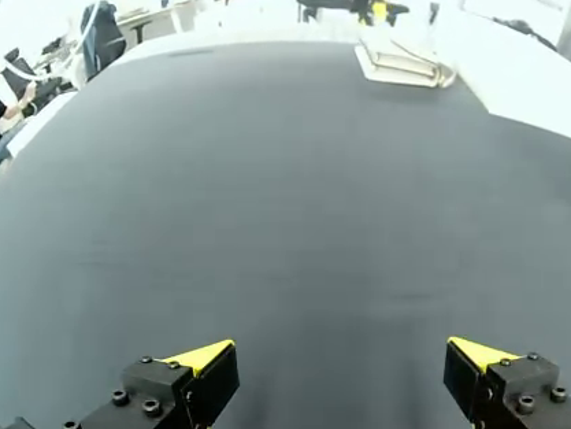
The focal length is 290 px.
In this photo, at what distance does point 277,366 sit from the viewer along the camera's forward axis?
178 millimetres

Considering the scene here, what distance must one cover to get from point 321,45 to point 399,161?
1.496 feet

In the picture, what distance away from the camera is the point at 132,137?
382 millimetres

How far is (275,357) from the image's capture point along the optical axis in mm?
183

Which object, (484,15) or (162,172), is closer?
(162,172)

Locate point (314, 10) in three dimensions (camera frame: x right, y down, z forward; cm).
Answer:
(11.8, -133.9, 156.2)

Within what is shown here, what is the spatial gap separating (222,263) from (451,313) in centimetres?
18.9

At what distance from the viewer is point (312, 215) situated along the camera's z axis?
0.263 meters

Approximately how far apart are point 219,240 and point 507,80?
511 millimetres

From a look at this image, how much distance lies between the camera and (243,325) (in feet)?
0.656

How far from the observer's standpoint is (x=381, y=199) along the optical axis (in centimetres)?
27.2

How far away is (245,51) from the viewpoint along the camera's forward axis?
23.61 inches

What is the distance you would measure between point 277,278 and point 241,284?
0.093 ft

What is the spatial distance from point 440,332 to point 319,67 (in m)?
0.493

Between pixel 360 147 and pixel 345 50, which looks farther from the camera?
pixel 345 50

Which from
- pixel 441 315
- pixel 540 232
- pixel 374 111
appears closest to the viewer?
pixel 441 315

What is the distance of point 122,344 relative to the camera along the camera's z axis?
0.626 ft

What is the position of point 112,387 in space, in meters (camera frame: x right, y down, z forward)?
(-0.142, 0.126, 0.167)

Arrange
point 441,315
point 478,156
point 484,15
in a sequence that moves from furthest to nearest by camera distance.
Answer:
1. point 484,15
2. point 478,156
3. point 441,315

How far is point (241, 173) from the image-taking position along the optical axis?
1.007ft

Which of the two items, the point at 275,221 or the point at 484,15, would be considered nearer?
the point at 275,221

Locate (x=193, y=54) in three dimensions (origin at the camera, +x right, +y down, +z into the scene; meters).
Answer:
(-0.247, -0.401, 0.632)

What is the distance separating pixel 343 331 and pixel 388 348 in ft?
0.115
